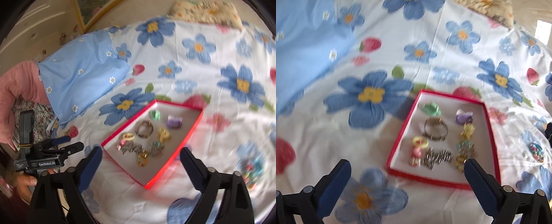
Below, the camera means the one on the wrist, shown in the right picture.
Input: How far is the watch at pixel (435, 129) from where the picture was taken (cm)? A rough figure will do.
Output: Roughly 35 centimetres.
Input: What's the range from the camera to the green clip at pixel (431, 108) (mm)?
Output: About 408 millimetres.
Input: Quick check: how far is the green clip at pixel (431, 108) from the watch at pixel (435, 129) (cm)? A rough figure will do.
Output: Around 8 centimetres, point to point.
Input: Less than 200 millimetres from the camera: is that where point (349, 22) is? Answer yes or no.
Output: no
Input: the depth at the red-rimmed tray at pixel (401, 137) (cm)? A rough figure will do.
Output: It's roughly 30 centimetres from the lens.
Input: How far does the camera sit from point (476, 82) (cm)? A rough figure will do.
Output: That's 55 centimetres.
